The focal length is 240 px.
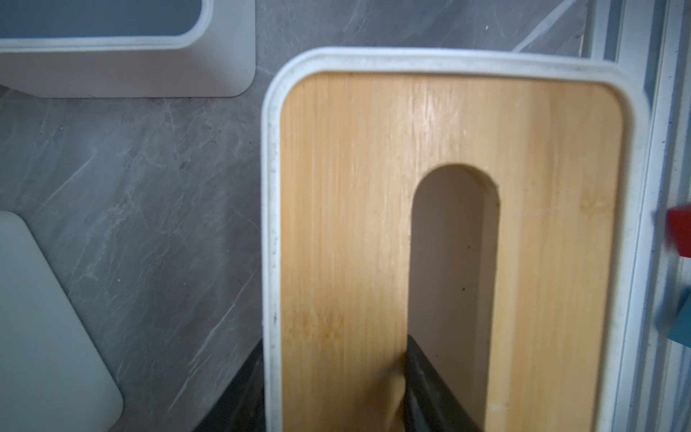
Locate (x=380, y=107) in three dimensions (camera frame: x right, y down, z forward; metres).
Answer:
(0.013, -0.030, 0.074)

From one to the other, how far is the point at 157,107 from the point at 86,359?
18.3 centimetres

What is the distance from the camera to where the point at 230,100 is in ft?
0.588

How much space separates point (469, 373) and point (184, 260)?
0.192 meters

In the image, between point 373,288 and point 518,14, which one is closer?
point 373,288

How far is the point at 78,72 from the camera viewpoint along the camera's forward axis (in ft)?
0.462

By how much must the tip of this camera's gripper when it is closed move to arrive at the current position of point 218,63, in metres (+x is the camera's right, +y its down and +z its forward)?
(-0.069, -0.131, 0.045)

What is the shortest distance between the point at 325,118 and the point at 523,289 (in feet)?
0.280

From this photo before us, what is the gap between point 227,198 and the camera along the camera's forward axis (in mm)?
182

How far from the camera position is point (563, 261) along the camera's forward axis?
0.274ft

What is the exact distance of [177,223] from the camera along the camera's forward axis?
18.4 centimetres

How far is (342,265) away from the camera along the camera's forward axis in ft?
0.252

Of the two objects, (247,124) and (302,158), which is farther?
(247,124)

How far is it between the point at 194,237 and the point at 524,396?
0.206m

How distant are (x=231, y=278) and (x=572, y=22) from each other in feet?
0.979

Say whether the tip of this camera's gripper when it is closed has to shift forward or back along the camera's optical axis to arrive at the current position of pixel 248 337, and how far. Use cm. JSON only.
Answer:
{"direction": "forward", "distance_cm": 9.0}

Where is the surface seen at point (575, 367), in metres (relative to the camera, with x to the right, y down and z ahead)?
(0.085, 0.052, 0.087)

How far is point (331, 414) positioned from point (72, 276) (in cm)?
23.2

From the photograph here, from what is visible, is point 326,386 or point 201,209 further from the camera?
point 201,209

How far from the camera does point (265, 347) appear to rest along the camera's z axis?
76 millimetres

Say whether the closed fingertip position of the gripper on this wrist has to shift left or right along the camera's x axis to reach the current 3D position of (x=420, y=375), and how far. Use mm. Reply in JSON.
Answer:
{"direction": "right", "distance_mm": 25}

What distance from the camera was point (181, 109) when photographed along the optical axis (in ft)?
0.592

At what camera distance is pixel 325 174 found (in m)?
0.074

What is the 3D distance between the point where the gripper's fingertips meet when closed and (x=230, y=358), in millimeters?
135

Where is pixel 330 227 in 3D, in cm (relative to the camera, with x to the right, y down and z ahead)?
(-0.2, 0.4, 7.6)
